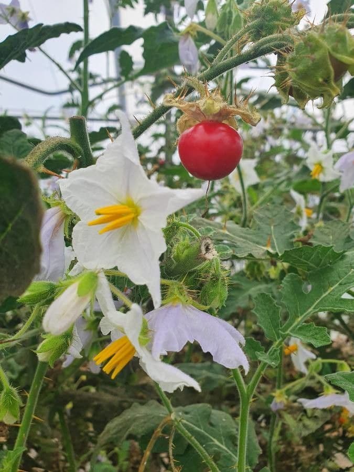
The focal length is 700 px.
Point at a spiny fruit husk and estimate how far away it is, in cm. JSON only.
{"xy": [211, 108], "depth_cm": 18.9}
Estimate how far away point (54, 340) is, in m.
0.17
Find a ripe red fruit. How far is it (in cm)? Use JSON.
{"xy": [210, 150], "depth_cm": 18.6}
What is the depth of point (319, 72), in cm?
17.8
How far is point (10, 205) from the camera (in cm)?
13.6
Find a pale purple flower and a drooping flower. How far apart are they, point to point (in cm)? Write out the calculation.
Pale purple flower: at (198, 330), depth ~ 17.4 cm
Drooping flower: at (122, 213), depth ~ 16.5 cm
Gap across the image ~ 3.4 cm
Depth gap = 17.4 - 16.5 = 0.9 cm
Straight-line distance = sqrt(gap across the image**2 + depth gap**2) = sqrt(3.4**2 + 0.9**2) = 3.5 cm
